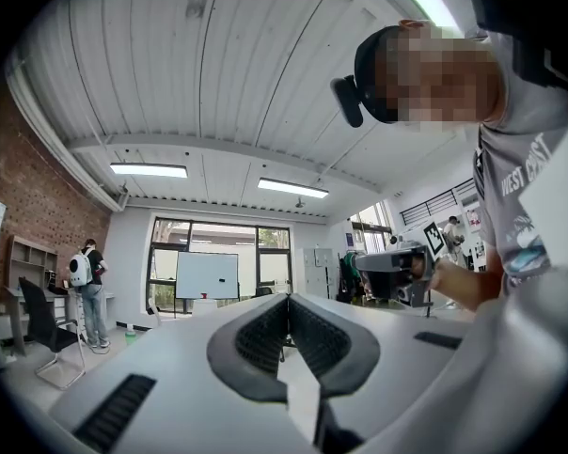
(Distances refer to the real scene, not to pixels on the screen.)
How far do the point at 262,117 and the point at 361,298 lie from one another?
15.530ft

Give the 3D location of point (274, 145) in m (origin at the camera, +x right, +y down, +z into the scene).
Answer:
(-0.133, -1.118, 1.769)

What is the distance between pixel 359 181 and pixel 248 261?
313.2 centimetres

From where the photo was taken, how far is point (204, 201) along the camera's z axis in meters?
3.07

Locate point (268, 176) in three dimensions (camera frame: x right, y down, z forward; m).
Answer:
(-0.274, -0.901, 2.414)

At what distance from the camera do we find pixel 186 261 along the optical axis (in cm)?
238.1

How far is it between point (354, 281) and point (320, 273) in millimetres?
1250

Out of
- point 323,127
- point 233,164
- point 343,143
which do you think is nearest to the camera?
point 323,127

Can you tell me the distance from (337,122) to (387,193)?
6.820 feet

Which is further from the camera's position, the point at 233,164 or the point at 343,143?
the point at 233,164

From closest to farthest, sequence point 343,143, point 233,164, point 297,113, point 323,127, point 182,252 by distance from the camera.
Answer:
point 297,113, point 323,127, point 343,143, point 233,164, point 182,252

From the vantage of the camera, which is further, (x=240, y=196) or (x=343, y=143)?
(x=240, y=196)

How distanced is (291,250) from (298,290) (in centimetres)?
110.9

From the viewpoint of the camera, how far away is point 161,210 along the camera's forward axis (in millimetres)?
2792

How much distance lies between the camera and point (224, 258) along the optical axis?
2694mm

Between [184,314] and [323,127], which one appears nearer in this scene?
[323,127]

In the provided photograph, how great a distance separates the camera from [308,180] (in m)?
2.59

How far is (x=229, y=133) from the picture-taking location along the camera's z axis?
4.990 feet

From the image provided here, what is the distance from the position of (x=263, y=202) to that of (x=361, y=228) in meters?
4.44

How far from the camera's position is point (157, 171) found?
1436 mm

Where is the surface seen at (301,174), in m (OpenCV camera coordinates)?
(0.310, -0.936, 2.415)

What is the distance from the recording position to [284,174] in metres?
2.39

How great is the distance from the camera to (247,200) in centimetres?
322.2
